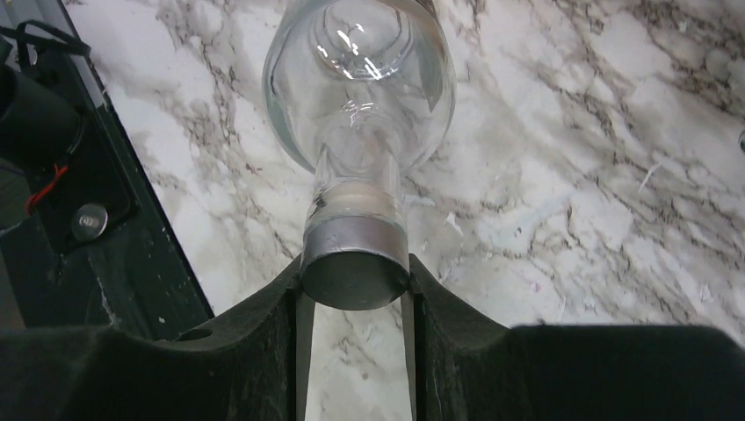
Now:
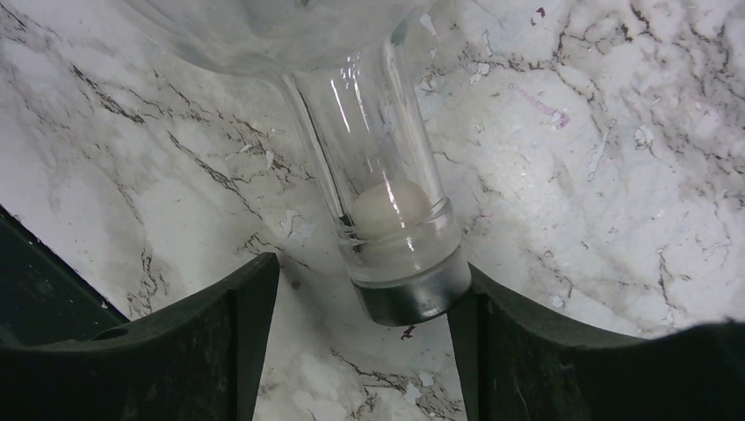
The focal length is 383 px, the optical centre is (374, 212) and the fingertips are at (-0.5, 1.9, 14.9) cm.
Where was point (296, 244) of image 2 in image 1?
[370, 347]
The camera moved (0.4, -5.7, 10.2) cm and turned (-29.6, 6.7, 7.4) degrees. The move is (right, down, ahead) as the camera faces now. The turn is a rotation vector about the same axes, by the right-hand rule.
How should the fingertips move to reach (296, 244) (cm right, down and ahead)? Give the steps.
Same point in image 1: (370, 347)
Lens distortion: small
With the camera's turn undone = (370, 347) rotated by (29.6, -6.7, -7.4) degrees = (329, 146)
Shift in y = 146 − 244 = -98 px
Pixels from centre = 146 − 212 = -66 px
Depth = (focal length × move down − pixels from centre × move ahead) ÷ shift = (383 × (-5.7) − (-66) × 10.2) ÷ (-98) = (-2183.1 − (-673.2)) ÷ (-98) = -1509.9 ÷ (-98) = 15.4 cm
Right of the camera = (x − centre x) × depth ÷ focal length = (296 − 374) × 15.4 ÷ 383 = -3.1 cm
Down from the camera = (y − centre y) × depth ÷ focal length = (244 − 212) × 15.4 ÷ 383 = 1.3 cm
Offset = (right, down, depth) − fingertips = (-3.1, 1.3, 15.4) − (-0.5, 1.9, 14.9) = (-2.6, -0.6, 0.5) cm
Between the fingers? maybe
